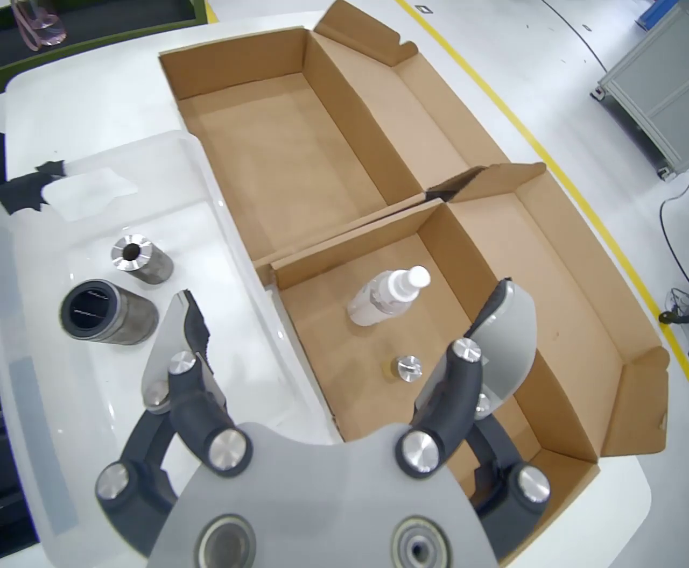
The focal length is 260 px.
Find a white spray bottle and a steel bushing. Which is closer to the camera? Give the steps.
White spray bottle: at (384, 297), depth ≈ 20.5 cm
Steel bushing: at (141, 259), depth ≈ 24.1 cm
Comparison: 20.5 < 24.1
Answer: white spray bottle
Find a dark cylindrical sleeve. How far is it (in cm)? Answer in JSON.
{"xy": [109, 317], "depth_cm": 20.4}
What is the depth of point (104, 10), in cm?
66.8
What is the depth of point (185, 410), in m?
0.069
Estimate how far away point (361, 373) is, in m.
0.281
